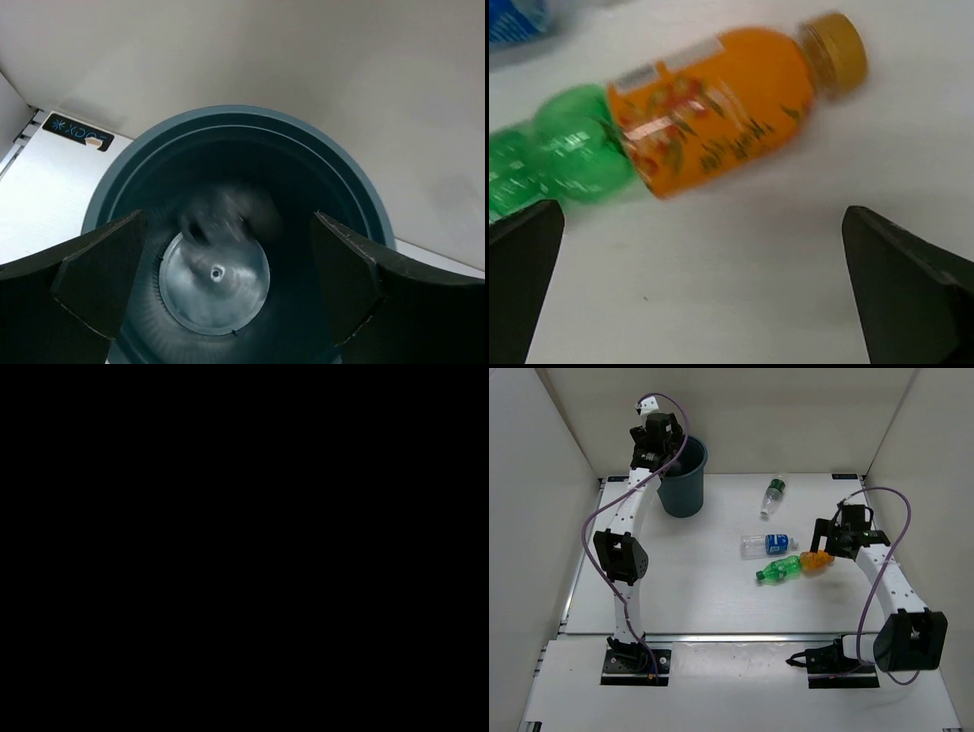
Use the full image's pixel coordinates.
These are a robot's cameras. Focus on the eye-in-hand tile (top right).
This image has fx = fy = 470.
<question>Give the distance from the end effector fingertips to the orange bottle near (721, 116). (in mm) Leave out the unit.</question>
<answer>64</answer>
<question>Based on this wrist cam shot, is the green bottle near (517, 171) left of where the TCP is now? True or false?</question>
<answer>true</answer>
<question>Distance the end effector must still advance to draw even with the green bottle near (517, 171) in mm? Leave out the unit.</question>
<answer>63</answer>
